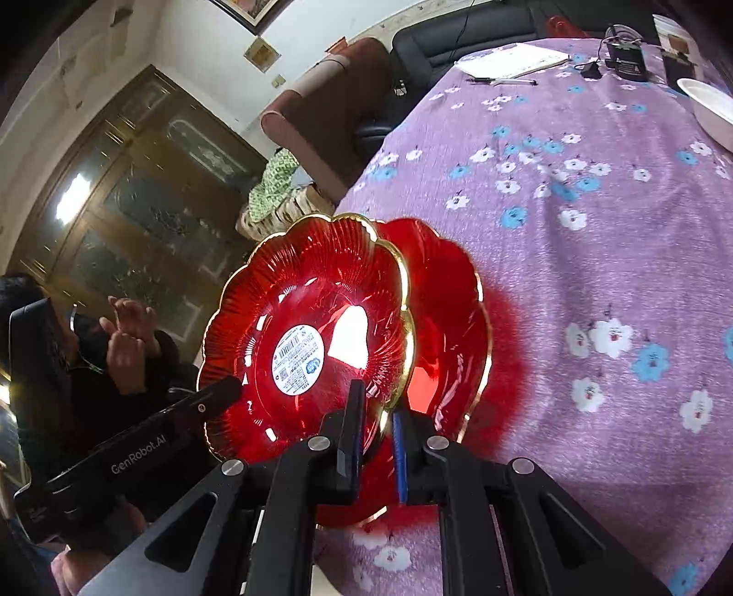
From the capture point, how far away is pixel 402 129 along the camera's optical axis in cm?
34.4

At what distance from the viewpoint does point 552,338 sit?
12.7 centimetres

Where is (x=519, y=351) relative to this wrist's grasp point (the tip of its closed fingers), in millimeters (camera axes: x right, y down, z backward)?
(76, -17, -6)

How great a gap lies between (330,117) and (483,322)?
1359mm

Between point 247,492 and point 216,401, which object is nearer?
point 247,492

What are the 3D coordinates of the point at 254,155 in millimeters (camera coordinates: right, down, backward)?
(-1380, -1853, -2673)

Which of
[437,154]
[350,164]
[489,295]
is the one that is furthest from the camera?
[350,164]

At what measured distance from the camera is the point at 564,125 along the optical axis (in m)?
0.184

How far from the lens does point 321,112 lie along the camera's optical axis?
1034 millimetres

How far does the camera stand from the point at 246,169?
8.746 feet

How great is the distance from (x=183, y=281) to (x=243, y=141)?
1701mm

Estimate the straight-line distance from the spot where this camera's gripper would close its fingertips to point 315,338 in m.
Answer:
0.056

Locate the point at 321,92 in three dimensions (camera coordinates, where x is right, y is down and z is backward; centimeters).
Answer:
(-24.3, -103.6, -99.2)

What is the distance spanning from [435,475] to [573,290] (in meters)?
0.129

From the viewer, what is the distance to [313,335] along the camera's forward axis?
0.549 ft

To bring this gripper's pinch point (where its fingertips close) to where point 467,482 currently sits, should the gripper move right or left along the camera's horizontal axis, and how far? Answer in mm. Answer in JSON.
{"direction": "right", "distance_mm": 22}

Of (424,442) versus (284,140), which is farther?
(284,140)

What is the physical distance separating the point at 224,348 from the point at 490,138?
317mm

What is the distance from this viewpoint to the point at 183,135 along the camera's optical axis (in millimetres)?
1997

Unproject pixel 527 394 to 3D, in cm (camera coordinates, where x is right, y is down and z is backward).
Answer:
(7.6, 3.9, -12.2)

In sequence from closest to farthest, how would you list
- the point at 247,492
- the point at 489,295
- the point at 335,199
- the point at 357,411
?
1. the point at 247,492
2. the point at 357,411
3. the point at 489,295
4. the point at 335,199

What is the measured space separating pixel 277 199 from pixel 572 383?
195.7 cm

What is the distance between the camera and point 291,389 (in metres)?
0.162

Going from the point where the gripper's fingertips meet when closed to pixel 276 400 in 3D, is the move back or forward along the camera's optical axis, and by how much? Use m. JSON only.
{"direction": "forward", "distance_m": 0.036}

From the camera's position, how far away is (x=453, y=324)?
4.95 inches

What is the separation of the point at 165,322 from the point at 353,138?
8.220 feet

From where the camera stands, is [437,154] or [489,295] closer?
[489,295]
